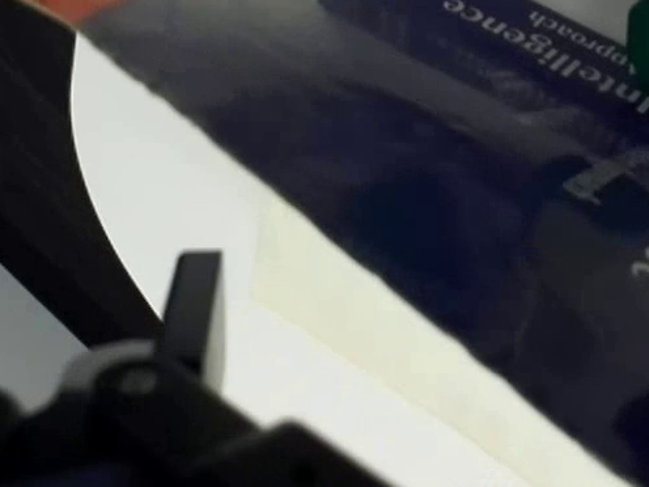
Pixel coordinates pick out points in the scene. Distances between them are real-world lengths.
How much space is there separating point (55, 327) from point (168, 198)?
198.9 centimetres

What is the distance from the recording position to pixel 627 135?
0.872ft

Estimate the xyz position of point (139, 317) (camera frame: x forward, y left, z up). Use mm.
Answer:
(2372, 458, -181)

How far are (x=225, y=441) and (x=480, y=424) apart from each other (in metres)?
0.343

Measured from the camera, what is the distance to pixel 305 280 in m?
0.427

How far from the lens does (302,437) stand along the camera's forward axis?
0.324 feet

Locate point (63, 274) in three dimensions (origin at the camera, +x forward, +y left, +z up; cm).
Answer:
(248.3, 67.8, -7.8)

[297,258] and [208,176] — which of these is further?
[208,176]

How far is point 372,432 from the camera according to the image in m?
0.514

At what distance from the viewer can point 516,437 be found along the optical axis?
42.3cm

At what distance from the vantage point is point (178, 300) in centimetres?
13.7

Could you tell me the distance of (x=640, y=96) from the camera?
28.6 cm

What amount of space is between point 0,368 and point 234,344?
1899 millimetres

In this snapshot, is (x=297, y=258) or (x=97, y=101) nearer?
(x=297, y=258)

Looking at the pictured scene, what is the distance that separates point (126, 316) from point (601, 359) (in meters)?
2.317

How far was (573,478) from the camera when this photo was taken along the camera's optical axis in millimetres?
426

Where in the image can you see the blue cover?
[420, 176]
